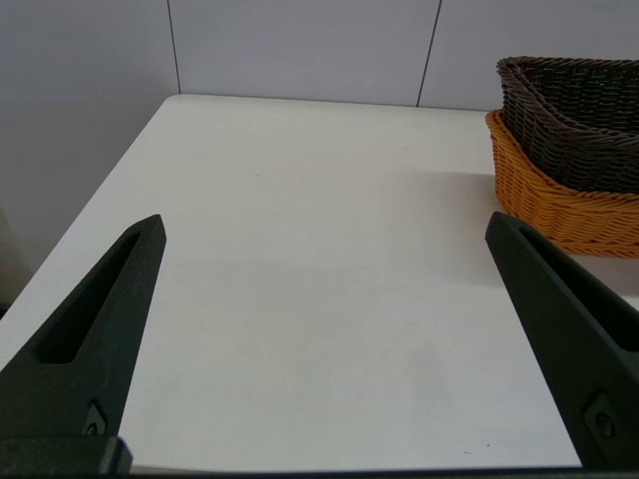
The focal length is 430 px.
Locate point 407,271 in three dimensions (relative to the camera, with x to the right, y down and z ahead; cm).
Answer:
(8.5, 3.2, 42.5)

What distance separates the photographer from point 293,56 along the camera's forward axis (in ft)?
2.182

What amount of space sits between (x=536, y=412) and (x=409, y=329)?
0.110 m

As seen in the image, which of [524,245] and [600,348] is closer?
[600,348]

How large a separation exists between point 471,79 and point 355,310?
1.644 feet

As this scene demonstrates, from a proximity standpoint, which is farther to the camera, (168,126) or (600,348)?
(168,126)

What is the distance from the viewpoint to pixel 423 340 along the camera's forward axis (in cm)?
36.2

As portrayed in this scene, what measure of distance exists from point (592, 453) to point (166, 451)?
0.260 metres

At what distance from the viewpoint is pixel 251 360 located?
1.085 ft

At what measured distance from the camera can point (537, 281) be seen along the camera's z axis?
0.102m

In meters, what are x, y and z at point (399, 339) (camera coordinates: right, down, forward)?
(0.066, 0.084, 0.361)

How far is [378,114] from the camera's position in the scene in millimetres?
695

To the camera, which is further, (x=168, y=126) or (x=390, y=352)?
(x=168, y=126)

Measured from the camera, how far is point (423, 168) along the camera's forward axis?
0.578 metres

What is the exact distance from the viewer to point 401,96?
0.715m

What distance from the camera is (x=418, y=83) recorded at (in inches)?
27.64

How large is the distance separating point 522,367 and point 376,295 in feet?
0.432
